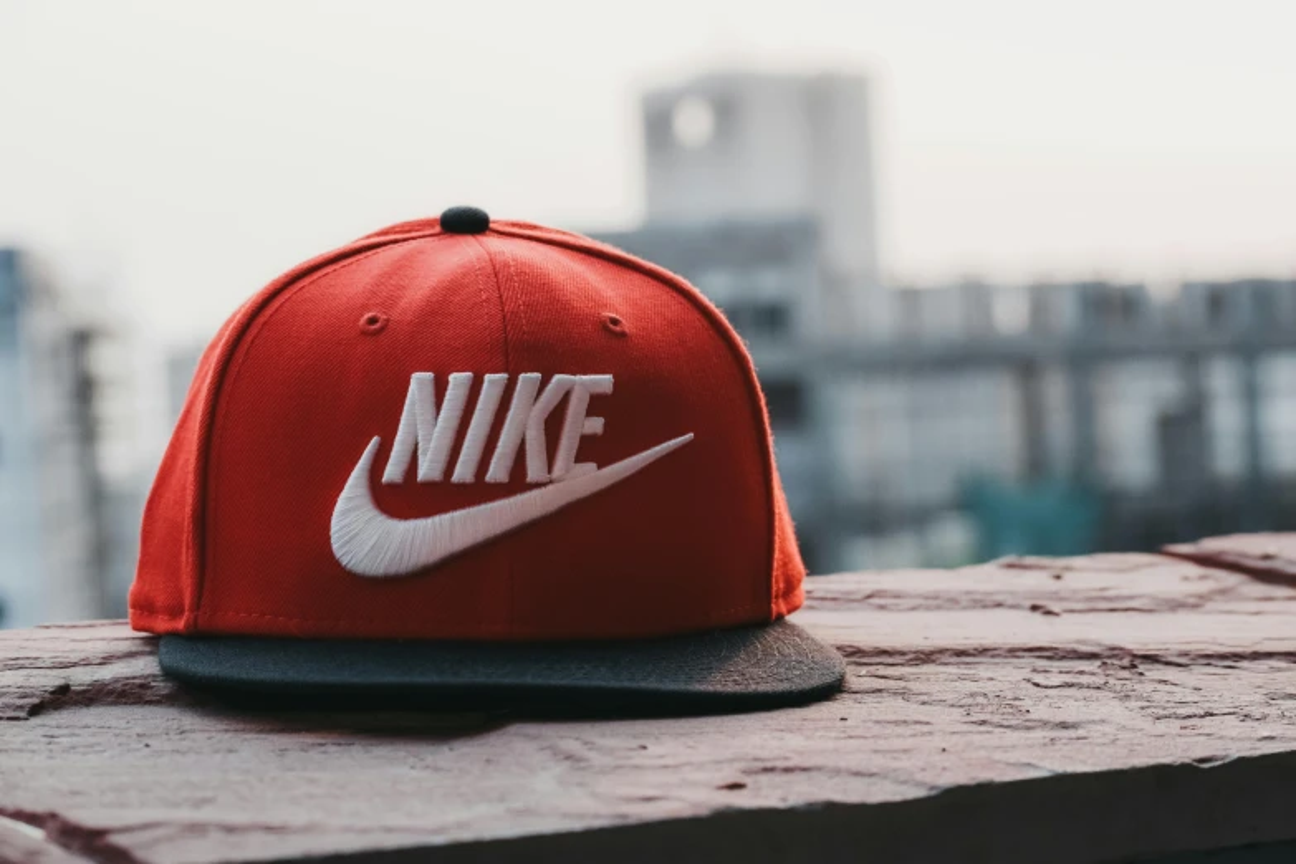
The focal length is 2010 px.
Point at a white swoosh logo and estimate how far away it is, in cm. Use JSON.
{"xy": [452, 528], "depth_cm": 52.7}
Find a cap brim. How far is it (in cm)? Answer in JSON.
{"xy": [522, 671], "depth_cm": 51.8}
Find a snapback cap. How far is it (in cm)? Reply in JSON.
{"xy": [477, 485], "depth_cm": 53.1}
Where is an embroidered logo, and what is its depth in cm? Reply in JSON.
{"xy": [436, 446], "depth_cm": 53.0}
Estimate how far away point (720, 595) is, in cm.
55.9
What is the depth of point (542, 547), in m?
0.530
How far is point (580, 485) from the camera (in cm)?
53.6
